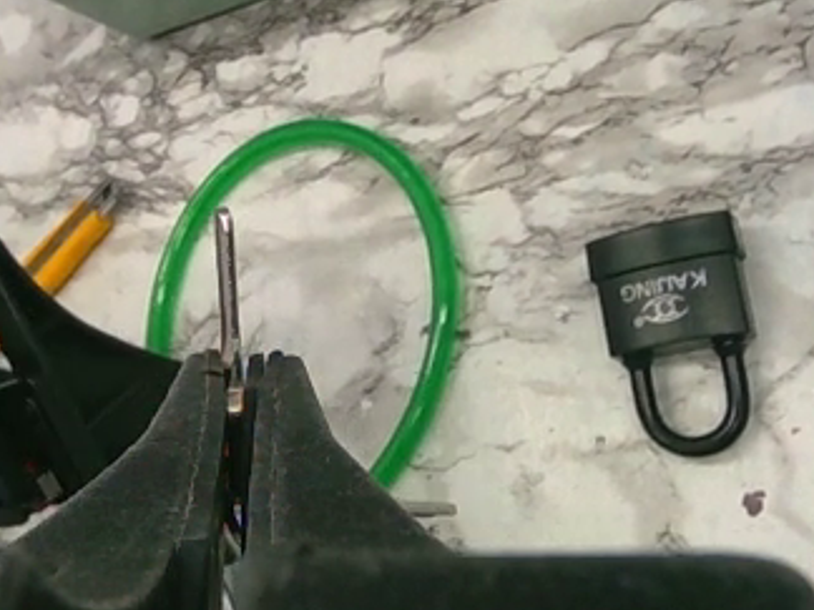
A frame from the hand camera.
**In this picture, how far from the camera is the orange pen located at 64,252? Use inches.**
About 23.3 in from the camera.

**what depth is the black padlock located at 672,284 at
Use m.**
I'd estimate 0.371 m.

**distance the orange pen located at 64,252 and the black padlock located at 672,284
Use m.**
Best guess: 0.358 m.

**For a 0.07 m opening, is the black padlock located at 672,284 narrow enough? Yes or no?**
Yes

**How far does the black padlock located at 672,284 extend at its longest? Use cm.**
That's around 8.7 cm.

